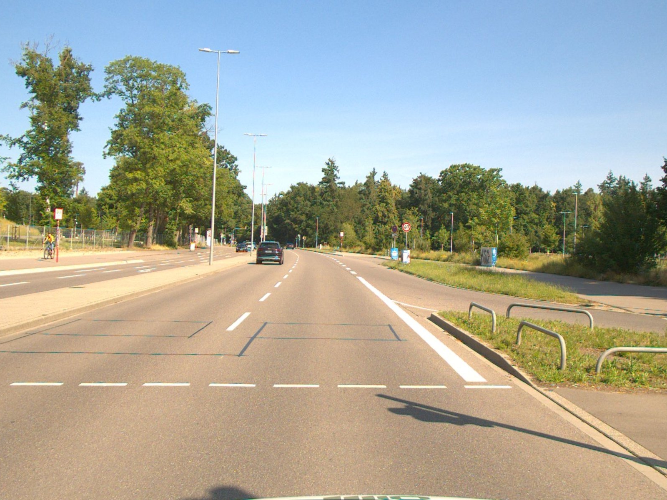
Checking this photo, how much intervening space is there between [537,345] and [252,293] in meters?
11.7

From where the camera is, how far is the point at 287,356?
9.31 m

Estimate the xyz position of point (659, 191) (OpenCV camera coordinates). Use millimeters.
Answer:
(15174, -2578, 31158)

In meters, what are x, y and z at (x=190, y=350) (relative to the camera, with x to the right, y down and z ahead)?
(-2.06, 1.38, 9.73)

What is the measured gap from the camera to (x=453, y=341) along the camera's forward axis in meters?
11.0

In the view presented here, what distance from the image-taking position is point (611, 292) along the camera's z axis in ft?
79.9

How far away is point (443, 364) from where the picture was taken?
8841 mm

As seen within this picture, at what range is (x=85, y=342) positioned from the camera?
10329 mm

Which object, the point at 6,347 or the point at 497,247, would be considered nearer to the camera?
the point at 6,347

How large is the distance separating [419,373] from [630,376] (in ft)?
8.09

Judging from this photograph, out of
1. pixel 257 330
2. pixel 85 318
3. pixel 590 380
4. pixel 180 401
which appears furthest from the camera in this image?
pixel 85 318

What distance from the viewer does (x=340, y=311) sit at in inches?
601

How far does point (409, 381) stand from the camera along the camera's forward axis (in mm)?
7716

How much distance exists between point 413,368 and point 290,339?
3.03 metres

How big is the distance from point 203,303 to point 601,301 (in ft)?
41.1

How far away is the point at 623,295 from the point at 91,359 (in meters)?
19.6

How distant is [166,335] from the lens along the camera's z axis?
36.8ft

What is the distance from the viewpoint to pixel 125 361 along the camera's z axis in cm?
876

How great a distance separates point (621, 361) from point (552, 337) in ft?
5.79

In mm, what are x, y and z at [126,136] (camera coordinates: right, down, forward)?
(-23365, -12133, 75973)

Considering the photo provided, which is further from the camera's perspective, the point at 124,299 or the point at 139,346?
the point at 124,299

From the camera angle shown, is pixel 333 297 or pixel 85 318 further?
pixel 333 297

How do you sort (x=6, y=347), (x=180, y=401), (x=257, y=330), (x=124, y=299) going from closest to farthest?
(x=180, y=401), (x=6, y=347), (x=257, y=330), (x=124, y=299)
